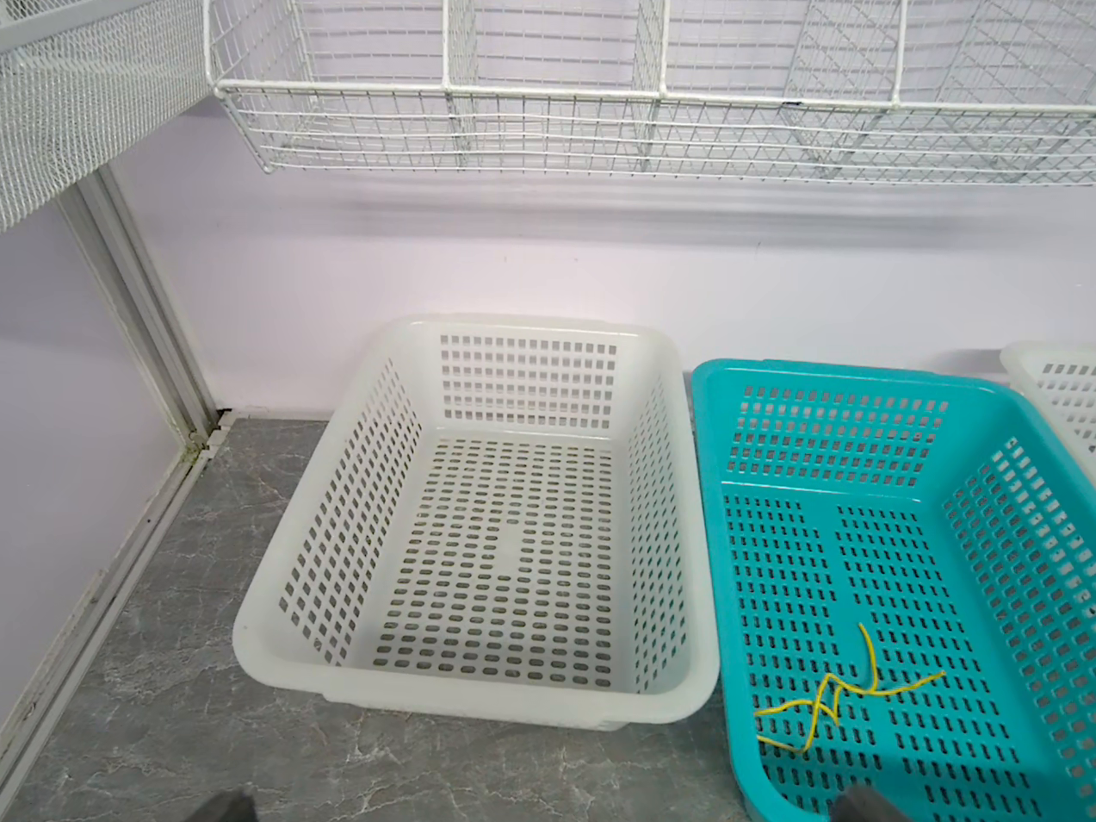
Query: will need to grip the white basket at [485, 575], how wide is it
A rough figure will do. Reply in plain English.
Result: 266 mm, roughly.
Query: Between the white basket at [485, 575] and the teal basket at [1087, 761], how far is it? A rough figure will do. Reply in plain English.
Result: The distance is about 399 mm.
